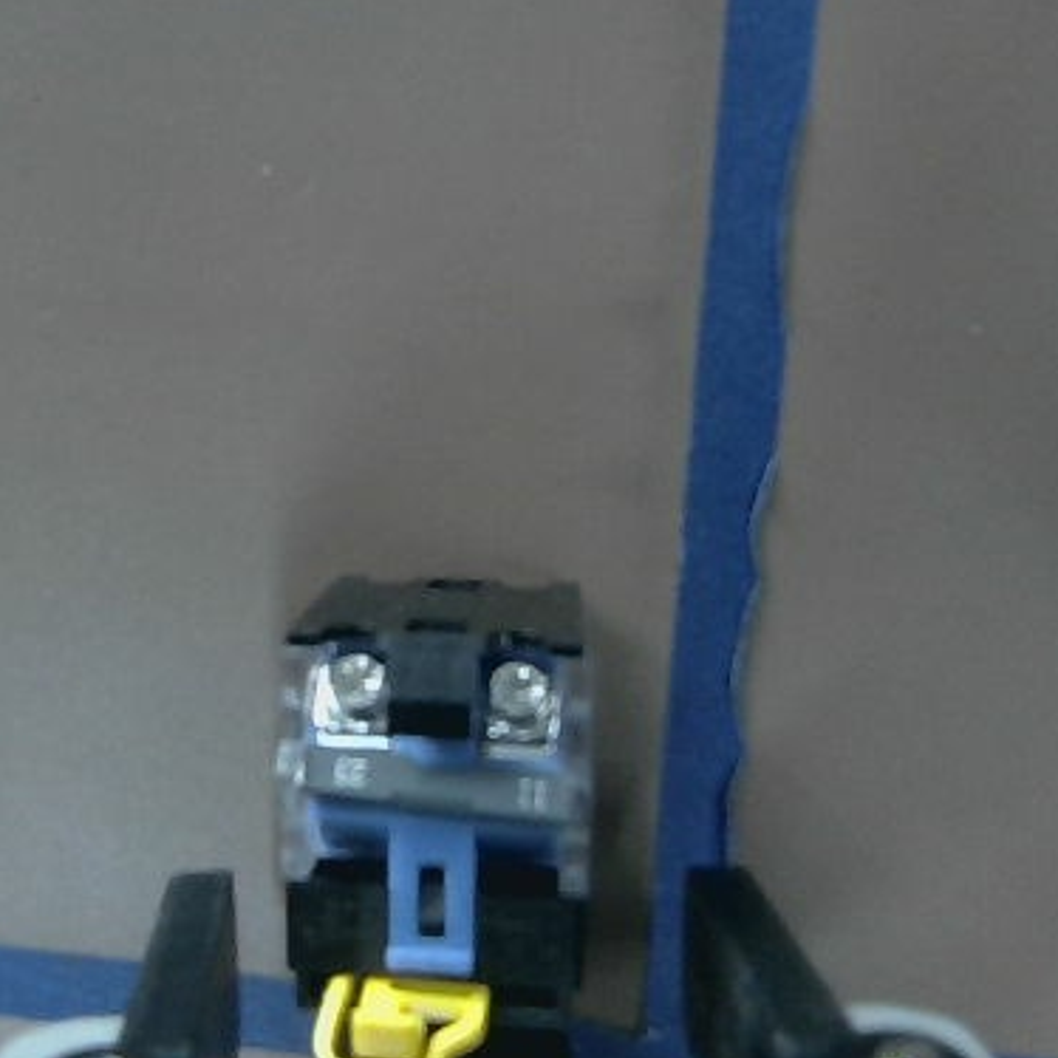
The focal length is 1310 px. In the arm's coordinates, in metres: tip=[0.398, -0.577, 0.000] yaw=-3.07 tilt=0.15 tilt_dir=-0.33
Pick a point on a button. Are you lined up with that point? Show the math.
Button: pixel (439, 776)
Where the gripper would land: (457, 941)
Offset right in the picture ≈ 0.001 m
Offset up in the picture ≈ 0.030 m
Picture right, in the arm's axes = (cos(yaw), sin(yaw)) = (cos(-3.07), sin(-3.07)) = (-0.997, -0.072)
Picture up, in the arm's axes = (-sin(yaw), cos(yaw)) = (0.072, -0.997)
Move = offset right × picture right + offset up × picture up = 0.001 × (-0.997, -0.072) + 0.030 × (0.072, -0.997) = (0.001, -0.030) m
New position = tip + move = (0.398, -0.577) + (0.001, -0.030) = (0.399, -0.607) m
Distance to move = √(0.001² + (-0.030)²) = 0.030 m
Lined up (within 0.02 m)? 0.030 ≥ 0.02, so no
